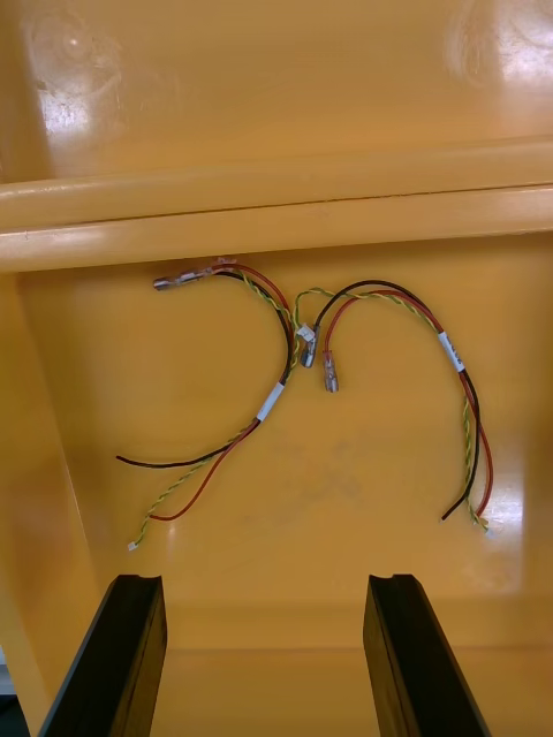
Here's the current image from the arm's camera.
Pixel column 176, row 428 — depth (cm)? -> Roughly 25.8 cm from the viewpoint.
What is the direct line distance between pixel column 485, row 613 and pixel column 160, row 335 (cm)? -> I'd say 26.9 cm.
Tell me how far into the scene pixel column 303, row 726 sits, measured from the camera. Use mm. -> Approximately 269 mm.
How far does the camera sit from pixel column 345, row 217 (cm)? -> Around 15.7 cm.
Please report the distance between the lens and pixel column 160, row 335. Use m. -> I'd say 0.240 m.
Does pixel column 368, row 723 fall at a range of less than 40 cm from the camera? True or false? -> True.
